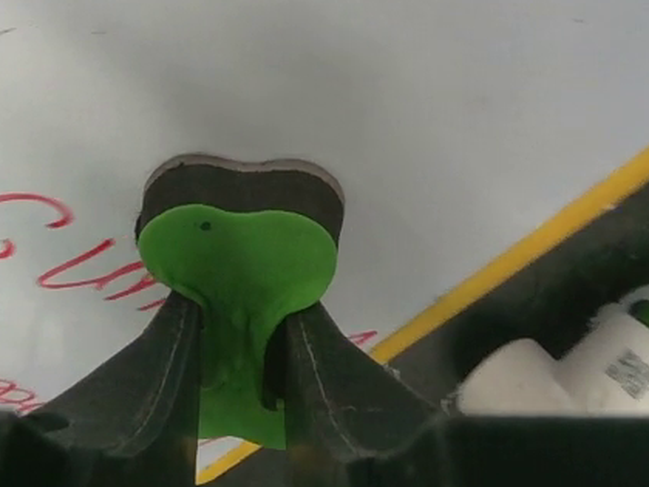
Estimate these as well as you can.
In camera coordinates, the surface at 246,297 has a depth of 0.121 m.
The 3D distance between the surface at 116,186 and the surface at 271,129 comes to 0.037 m.
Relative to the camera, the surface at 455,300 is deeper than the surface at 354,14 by 0.062 m.
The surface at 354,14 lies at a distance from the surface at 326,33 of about 0.005 m.
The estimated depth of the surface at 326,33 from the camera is 0.102 m.
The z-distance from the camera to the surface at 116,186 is 0.133 m.
